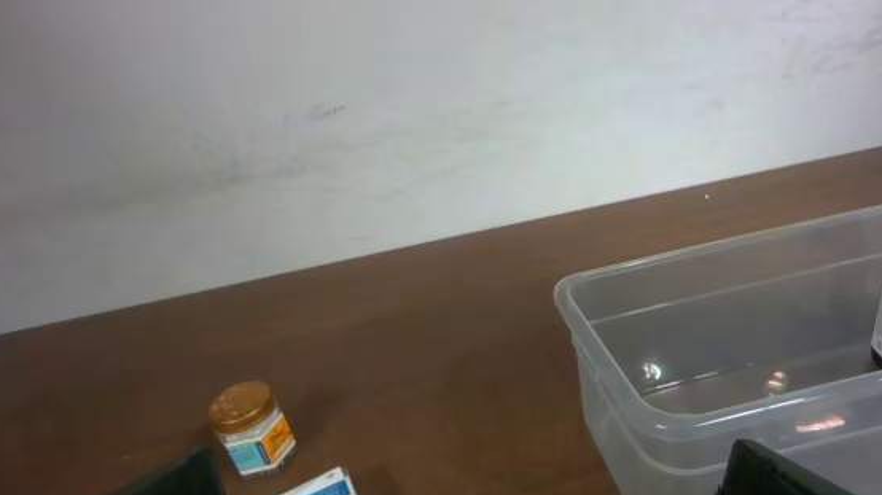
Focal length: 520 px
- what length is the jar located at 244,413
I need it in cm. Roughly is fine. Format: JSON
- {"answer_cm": 6}
